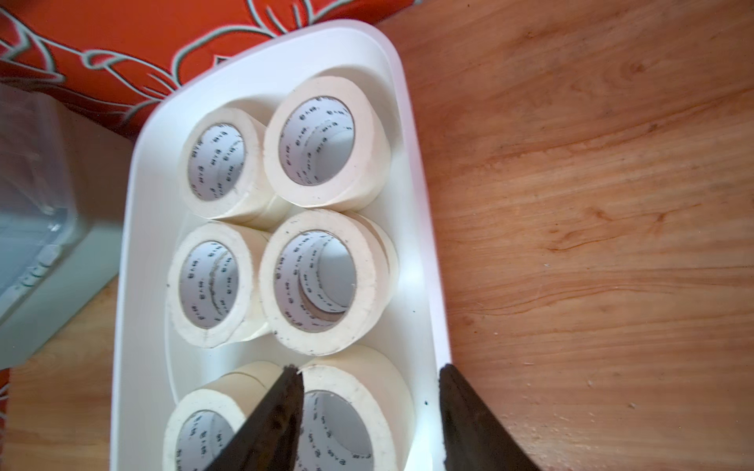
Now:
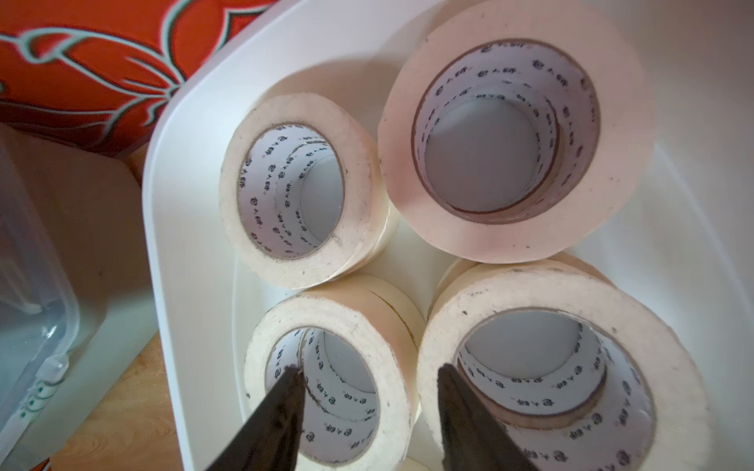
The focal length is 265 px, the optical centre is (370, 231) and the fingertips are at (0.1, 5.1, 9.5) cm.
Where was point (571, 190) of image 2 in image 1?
[341, 171]
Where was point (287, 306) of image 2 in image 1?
[202, 228]
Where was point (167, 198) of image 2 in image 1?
[149, 160]
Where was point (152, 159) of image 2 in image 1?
[145, 133]
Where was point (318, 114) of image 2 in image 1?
[239, 120]
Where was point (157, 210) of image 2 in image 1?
[140, 164]
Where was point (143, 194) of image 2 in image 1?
[133, 152]
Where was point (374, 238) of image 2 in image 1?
[260, 196]
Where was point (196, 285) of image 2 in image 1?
[154, 217]
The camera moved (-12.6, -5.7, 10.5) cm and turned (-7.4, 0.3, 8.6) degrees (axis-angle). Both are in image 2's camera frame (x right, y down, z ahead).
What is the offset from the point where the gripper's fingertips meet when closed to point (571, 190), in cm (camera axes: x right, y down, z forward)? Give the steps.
Match in image 1: (341, 171)
Lens distortion: small
Corrected for the turn = (341, 171) rotated by (7.4, -0.3, -8.6) degrees = (327, 139)
Shift in x = 327 - 571 = -244 px
Pixels from centre = 327 - 370 = -43 px
Depth = (focal length × move right - pixels from centre × move ahead) / shift = (265 × (-12.6) - (-43) × 10.5) / (-244) = (-3339 - (-451.5)) / (-244) = -2887.5 / (-244) = 11.8 cm
Right of the camera = (x - centre x) × depth / focal length = (571 - 370) × 11.8 / 265 = 9.0 cm
Down from the camera = (y - centre y) × depth / focal length = (190 - 231) × 11.8 / 265 = -1.8 cm
Offset = (right, down, depth) - fingertips = (9.0, -1.8, 11.8) - (0.1, 5.1, 9.5) = (8.9, -6.9, 2.3) cm
Between the fingers? no
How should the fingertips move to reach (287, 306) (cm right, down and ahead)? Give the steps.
Match in image 1: (202, 228)
Lens distortion: small
Corrected for the turn = (202, 228) rotated by (7.4, -0.3, -8.6) degrees = (198, 219)
Shift in x = 198 - 287 = -89 px
Pixels from centre = 198 - 370 = -172 px
Depth = (focal length × move right - pixels from centre × move ahead) / shift = (265 × (-12.6) - (-172) × 10.5) / (-89) = (-3339 - (-1806)) / (-89) = -1533 / (-89) = 17.2 cm
Right of the camera ≈ -5.4 cm
Down from the camera ≈ 4.6 cm
Offset = (right, down, depth) - fingertips = (-5.4, 4.6, 17.2) - (0.1, 5.1, 9.5) = (-5.5, -0.5, 7.7) cm
Between the fingers? no
